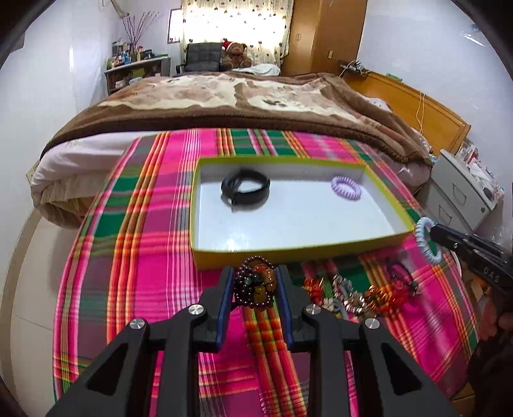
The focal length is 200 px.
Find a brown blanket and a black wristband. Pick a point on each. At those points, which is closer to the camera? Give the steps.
Brown blanket: pixel (312, 103), depth ~ 99.4 cm
Black wristband: pixel (230, 184), depth ~ 24.3 cm
Compare the depths: 24.3 < 99.4
Closer: black wristband
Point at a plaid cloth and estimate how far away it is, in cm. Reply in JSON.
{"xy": [130, 265], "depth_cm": 16.7}
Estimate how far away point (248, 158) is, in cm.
26.4
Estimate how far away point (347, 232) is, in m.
0.23
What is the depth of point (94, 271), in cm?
15.1
